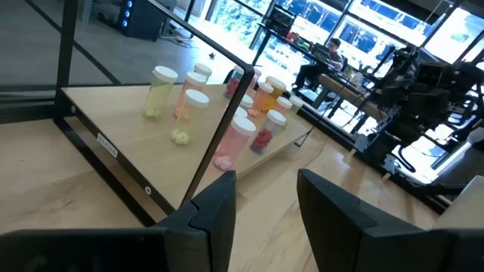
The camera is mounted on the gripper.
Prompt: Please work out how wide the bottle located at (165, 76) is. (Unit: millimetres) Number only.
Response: 24

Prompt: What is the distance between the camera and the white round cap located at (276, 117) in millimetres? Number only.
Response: 342

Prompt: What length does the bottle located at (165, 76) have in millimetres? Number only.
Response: 67

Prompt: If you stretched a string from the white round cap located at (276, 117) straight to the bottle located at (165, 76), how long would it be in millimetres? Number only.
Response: 155

